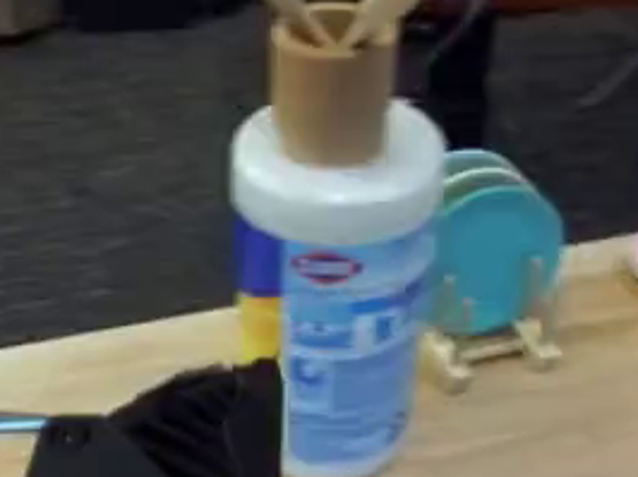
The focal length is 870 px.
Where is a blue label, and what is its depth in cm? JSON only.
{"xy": [351, 286], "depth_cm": 43.4}
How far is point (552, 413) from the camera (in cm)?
58.7
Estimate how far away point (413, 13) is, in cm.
138.7
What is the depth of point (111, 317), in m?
1.967
